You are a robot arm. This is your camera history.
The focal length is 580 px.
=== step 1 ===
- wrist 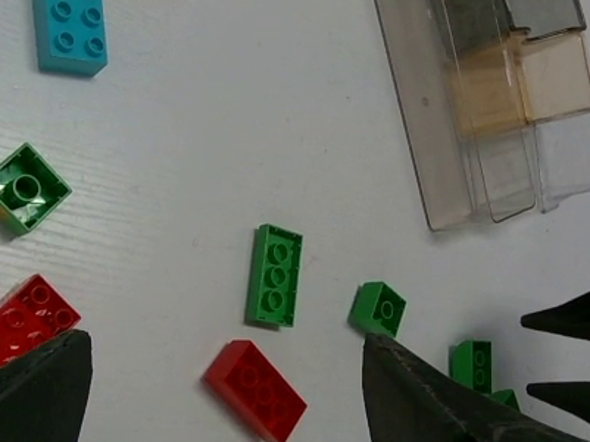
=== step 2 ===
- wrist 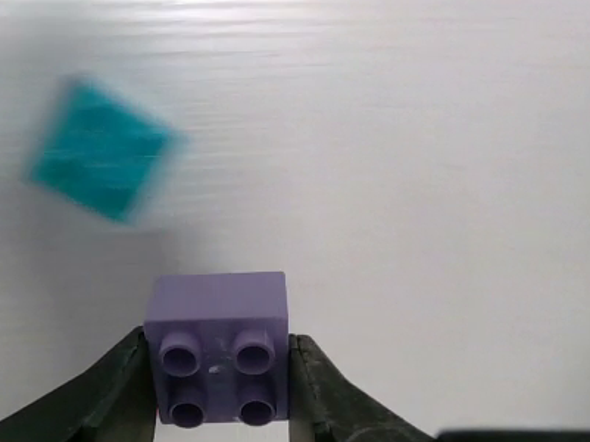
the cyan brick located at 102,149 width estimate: 0.033 metres
